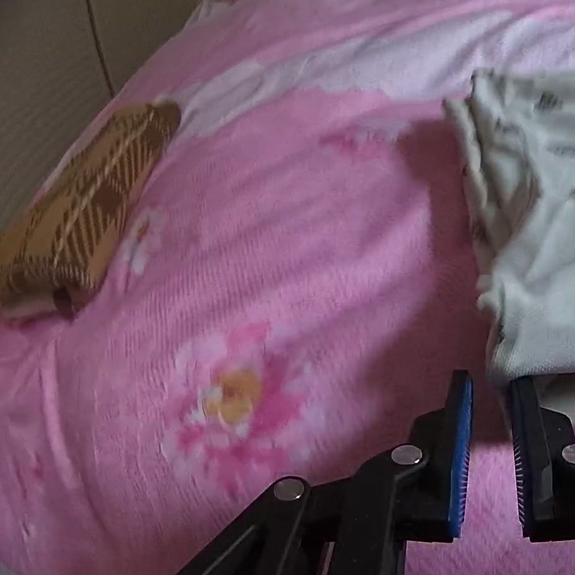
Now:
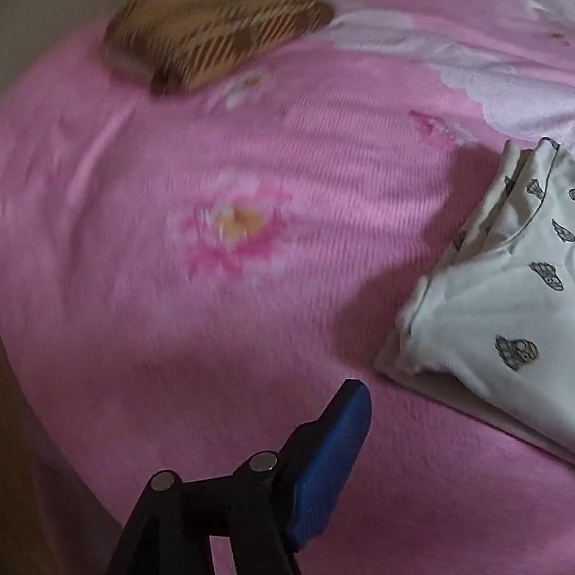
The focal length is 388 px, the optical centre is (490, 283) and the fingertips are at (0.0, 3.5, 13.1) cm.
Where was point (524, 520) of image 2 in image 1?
out of view
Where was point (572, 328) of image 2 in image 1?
out of view
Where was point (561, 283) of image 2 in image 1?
out of view
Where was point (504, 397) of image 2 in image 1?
out of view
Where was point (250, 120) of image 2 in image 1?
[166, 272]
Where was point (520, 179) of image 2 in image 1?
[482, 129]
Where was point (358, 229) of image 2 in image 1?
[365, 302]
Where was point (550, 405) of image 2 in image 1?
out of view
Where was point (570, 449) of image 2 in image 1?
out of view
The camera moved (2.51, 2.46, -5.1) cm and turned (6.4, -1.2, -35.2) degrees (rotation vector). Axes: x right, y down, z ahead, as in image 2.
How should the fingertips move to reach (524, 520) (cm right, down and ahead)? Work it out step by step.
In image 1: out of view, so can't triangulate
Depth ≈ 15.3 cm
Right of the camera ≈ 1.6 cm
Down from the camera ≈ 10.8 cm
From the fingertips = (right, down, depth) - fingertips = (1.6, 10.8, 15.3) - (0.0, 3.5, 13.1) = (1.6, 7.3, 2.2) cm
Would closing now pinch that exact spot? no
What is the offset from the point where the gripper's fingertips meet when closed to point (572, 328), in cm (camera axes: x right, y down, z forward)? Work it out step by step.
In image 1: out of view, so can't triangulate
Depth ≈ 20.4 cm
Right of the camera = (x - centre x) × depth / focal length = (572 - 490) × 20.4 / 388 = 4.3 cm
Down from the camera = (y - centre y) × depth / focal length = (328 - 283) × 20.4 / 388 = 2.4 cm
From the fingertips = (right, down, depth) - fingertips = (4.3, 2.4, 20.4) - (0.0, 3.5, 13.1) = (4.3, -1.1, 7.3) cm
Would closing now pinch that exact spot? no
